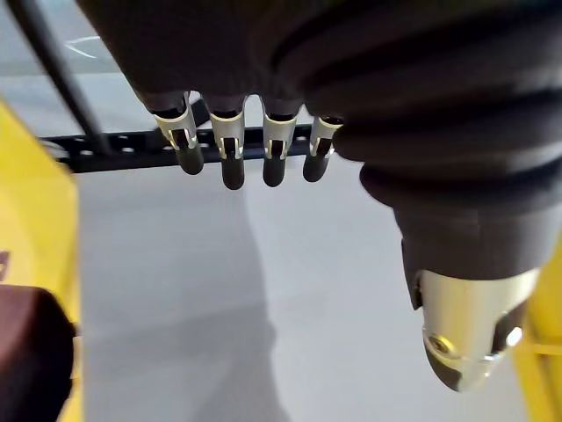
Need depth of the point at (505, 295) from the camera. (Unit: centimetres) Return JSON. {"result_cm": 8.9}
Please report the distance between the lens and the point at (291, 113). (Unit: centimetres) Return JSON. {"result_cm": 12.7}
The point at (471, 313) or the point at (341, 27): which one is nearer the camera? Return JSON. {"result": "point at (341, 27)"}
how far away is the point at (449, 278) from the camera in this shot
(Unit: centimetres) Return JSON. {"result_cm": 9.4}
how far is the point at (341, 27) from the point at (291, 113) in real life
(Unit: centimetres) Return JSON. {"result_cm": 7.2}
Work out how far the point at (471, 383) is from the camera's viewpoint. (Unit: centimetres) Return JSON. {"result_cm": 11.8}
Distance between the point at (449, 278) and the point at (505, 295) please
(Unit: centimetres) Return JSON. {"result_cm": 1.8}
